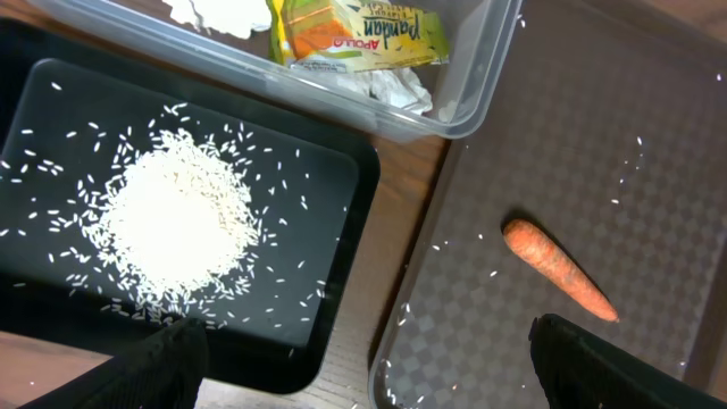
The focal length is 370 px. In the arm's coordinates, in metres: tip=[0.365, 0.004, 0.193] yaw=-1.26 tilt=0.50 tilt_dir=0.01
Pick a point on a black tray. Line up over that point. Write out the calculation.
Black tray: at (117, 92)
Where the gripper would land: (324, 253)
Gap right in the image ≈ -0.154 m
Gap up in the image ≈ 0.119 m
Image right, in the arm's axes = (cos(yaw), sin(yaw)) = (cos(-1.26), sin(-1.26)) = (0.306, -0.952)
Image up, in the arm's axes = (-sin(yaw), cos(yaw)) = (0.952, 0.306)
Move = gap right × image right + gap up × image up = -0.154 × (0.306, -0.952) + 0.119 × (0.952, 0.306) = (0.066, 0.183) m
Target = tip + move = (0.365, 0.004) + (0.066, 0.183) = (0.431, 0.187) m
Length of the move = √(0.066² + 0.183²) = 0.195 m
Lined up before moving (within 0.02 m)? 0.195 ≥ 0.02, so no
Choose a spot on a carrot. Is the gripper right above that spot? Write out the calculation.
Carrot: at (531, 244)
Where the gripper would land: (324, 253)
Gap right in the image ≈ 0.160 m
Gap up in the image ≈ 0.007 m
Image right, in the arm's axes = (cos(yaw), sin(yaw)) = (cos(-1.26), sin(-1.26)) = (0.306, -0.952)
Image up, in the arm's axes = (-sin(yaw), cos(yaw)) = (0.952, 0.306)
Move = gap right × image right + gap up × image up = 0.160 × (0.306, -0.952) + 0.007 × (0.952, 0.306) = (0.056, -0.150) m
Target = tip + move = (0.365, 0.004) + (0.056, -0.150) = (0.421, -0.146) m
Length of the move = √(0.056² + (-0.150)²) = 0.160 m
Lined up (within 0.02 m)? 0.160 ≥ 0.02, so no
